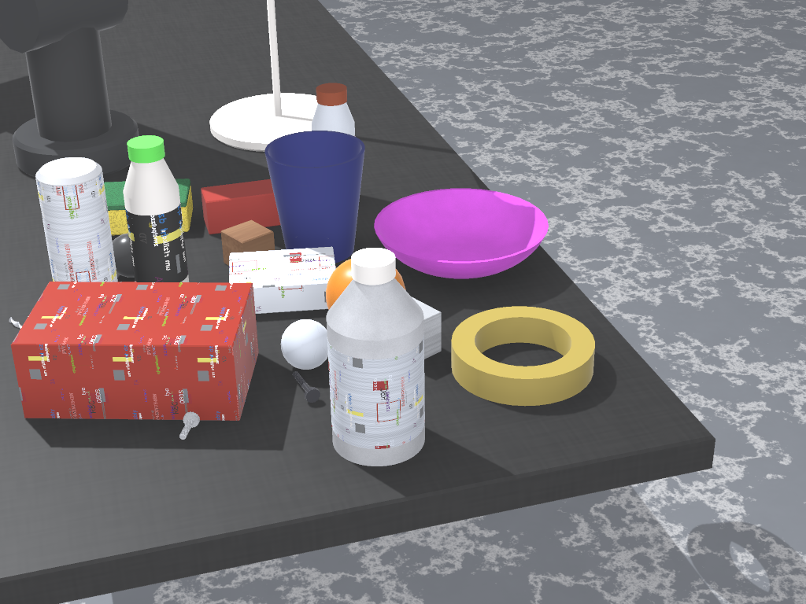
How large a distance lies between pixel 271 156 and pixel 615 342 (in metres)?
0.357

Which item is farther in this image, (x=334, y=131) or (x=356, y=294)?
(x=334, y=131)

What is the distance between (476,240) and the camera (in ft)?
3.980

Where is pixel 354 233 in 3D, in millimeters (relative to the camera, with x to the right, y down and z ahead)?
(-45, -63, 1192)

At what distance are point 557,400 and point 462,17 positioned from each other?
134.60 inches

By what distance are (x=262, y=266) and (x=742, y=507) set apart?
1106mm

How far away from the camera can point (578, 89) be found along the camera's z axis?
3.614 meters

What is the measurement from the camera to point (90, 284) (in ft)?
3.335

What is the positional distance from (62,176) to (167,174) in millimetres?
91

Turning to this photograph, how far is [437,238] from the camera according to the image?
3.994 feet

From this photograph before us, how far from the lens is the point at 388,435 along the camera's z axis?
2.940 ft

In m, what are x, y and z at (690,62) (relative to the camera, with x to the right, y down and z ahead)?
(0.850, -0.708, 3.801)

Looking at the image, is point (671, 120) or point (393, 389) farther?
point (671, 120)

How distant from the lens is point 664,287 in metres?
2.580

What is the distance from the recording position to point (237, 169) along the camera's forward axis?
1383 millimetres

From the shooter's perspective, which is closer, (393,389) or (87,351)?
(393,389)

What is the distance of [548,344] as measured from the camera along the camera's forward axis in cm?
104.6
